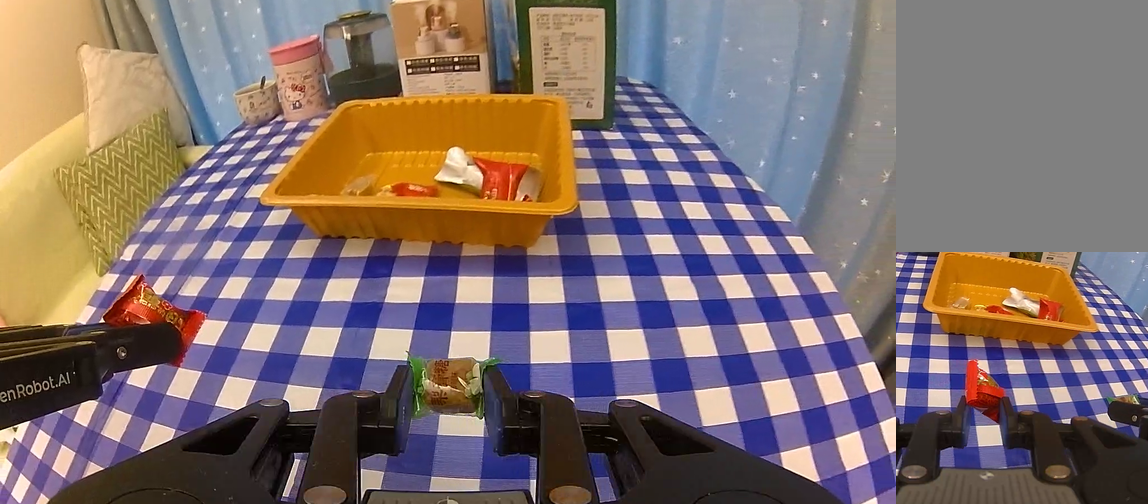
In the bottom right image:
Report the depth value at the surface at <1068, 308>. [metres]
0.445 m
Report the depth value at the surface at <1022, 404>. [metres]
0.318 m
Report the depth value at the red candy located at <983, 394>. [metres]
0.142 m
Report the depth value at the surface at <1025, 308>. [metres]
0.442 m
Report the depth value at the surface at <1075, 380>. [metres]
0.374 m
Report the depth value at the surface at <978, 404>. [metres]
0.142 m
